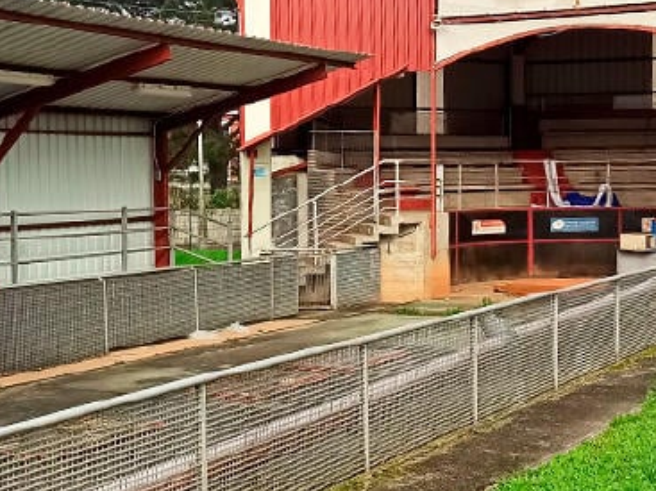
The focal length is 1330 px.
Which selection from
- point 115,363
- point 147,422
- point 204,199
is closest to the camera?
point 147,422

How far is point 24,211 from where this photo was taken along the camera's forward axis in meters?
19.7

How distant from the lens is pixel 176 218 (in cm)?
5080

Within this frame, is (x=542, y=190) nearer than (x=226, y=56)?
No

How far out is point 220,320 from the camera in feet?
66.5

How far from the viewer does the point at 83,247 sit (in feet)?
69.3

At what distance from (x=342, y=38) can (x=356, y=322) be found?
8.07 meters

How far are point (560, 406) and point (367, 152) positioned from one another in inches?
734

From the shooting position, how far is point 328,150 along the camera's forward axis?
30.8m

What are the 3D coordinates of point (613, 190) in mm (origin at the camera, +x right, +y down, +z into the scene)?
(6508, -1264, 30326)

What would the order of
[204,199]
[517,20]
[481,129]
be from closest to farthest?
[517,20] → [481,129] → [204,199]

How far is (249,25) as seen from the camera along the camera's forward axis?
28300 mm

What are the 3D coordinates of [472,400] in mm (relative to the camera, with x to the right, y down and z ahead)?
(1280, 1374, 11840)

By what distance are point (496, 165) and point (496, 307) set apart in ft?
59.7

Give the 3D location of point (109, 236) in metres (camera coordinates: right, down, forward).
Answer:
(-3.57, -0.15, 21.75)

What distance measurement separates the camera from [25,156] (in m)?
19.8

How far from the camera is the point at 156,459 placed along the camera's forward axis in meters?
7.94

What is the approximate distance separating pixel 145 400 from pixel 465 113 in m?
26.3

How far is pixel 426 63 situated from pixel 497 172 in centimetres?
458

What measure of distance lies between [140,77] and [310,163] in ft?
29.9

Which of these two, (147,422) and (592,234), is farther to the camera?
(592,234)

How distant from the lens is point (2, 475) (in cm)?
676

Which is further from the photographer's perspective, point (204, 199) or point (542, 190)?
point (204, 199)
